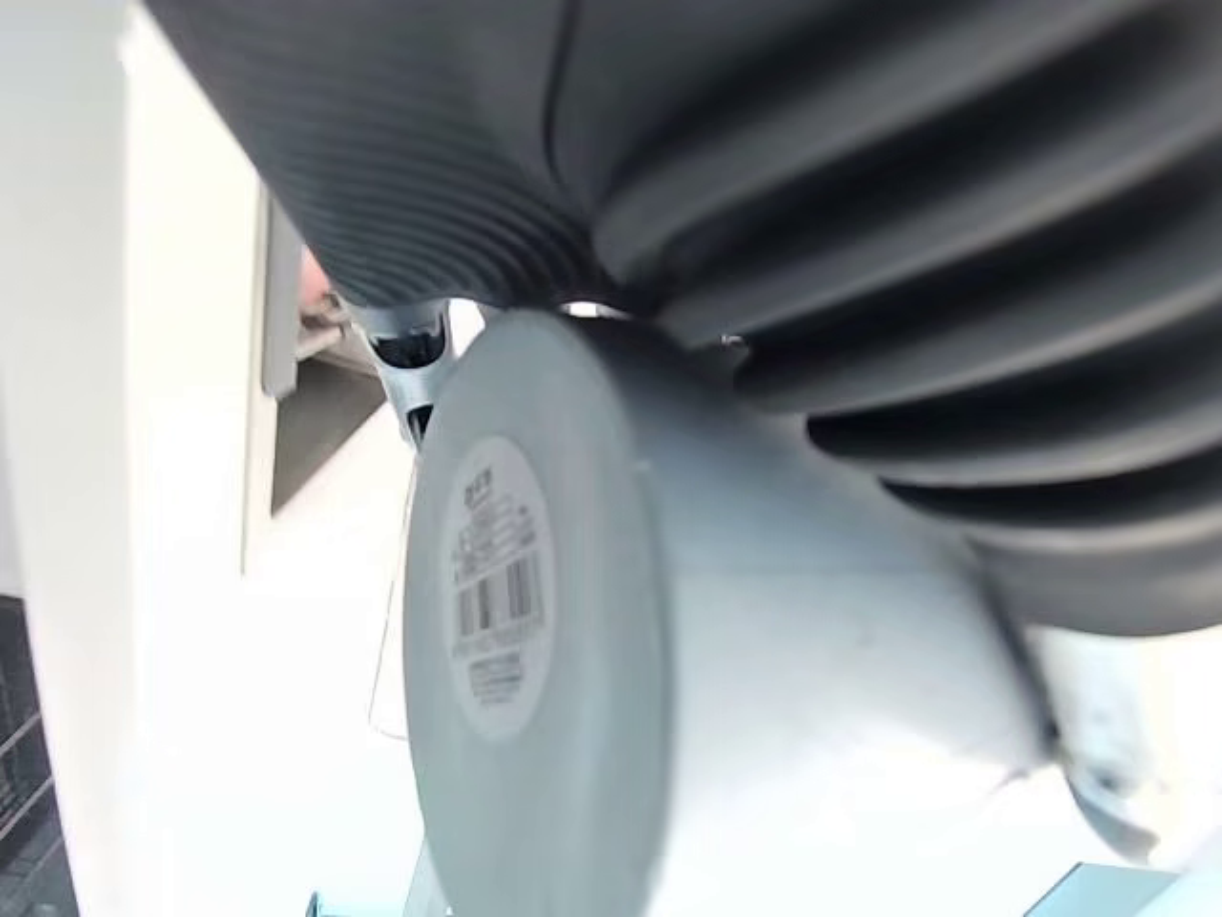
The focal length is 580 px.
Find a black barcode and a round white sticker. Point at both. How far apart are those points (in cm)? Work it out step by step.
Black barcode: at (499, 600), depth ≈ 7.8 cm
Round white sticker: at (499, 553), depth ≈ 7.9 cm
Difference in the image plane ≈ 0.6 cm
Depth difference = 7.9 - 7.8 = 0.1 cm
Total distance = sqrt(difference in the image plane^2 + depth difference^2) = sqrt(0.6^2 + 0.1^2) = 0.6 cm
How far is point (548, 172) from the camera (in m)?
0.063
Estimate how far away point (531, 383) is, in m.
0.074
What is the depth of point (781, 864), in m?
0.055
